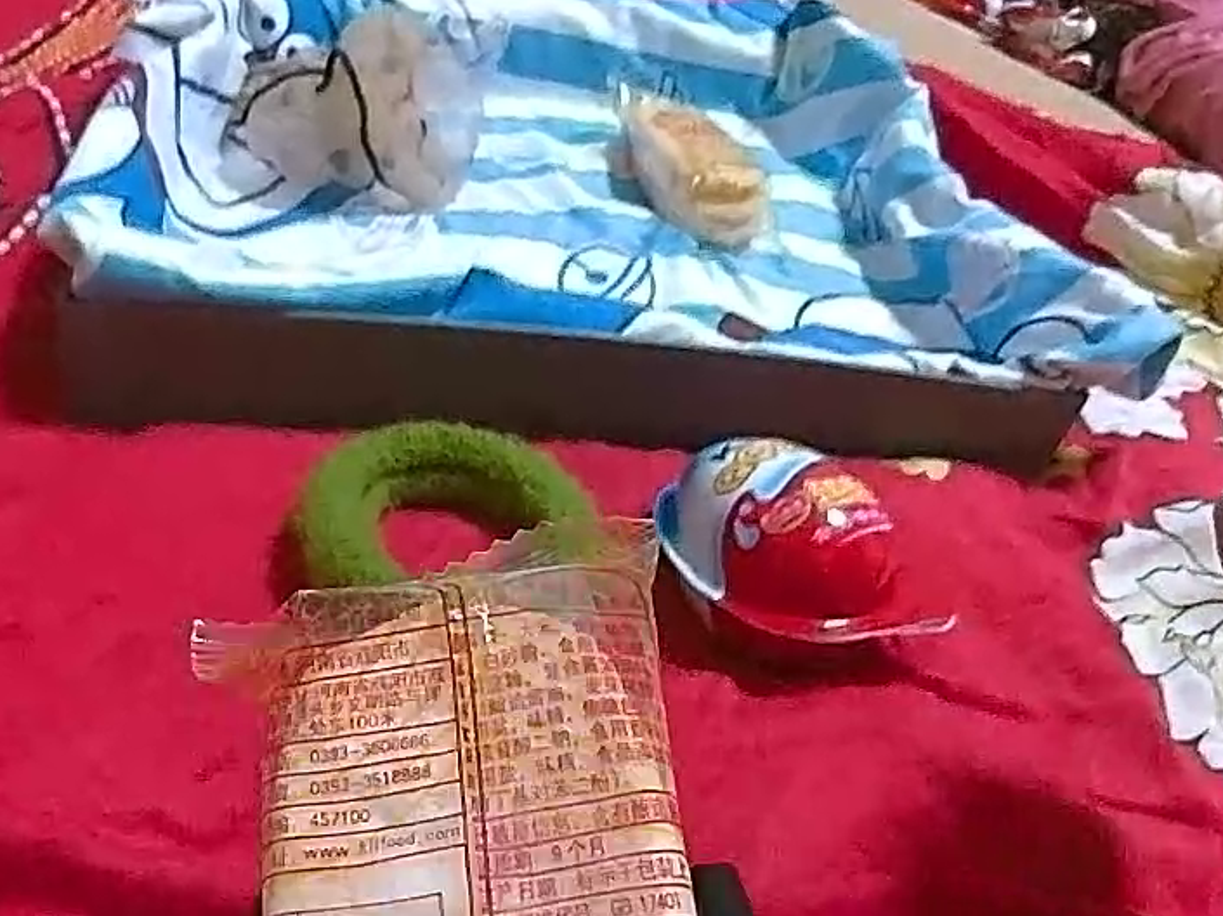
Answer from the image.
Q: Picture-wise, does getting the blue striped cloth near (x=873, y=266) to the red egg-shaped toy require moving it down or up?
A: Down
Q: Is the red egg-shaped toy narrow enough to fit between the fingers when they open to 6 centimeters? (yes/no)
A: Yes
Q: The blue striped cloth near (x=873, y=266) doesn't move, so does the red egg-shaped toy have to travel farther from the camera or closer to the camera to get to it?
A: Farther
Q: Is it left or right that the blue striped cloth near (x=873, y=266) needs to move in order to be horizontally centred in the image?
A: Left
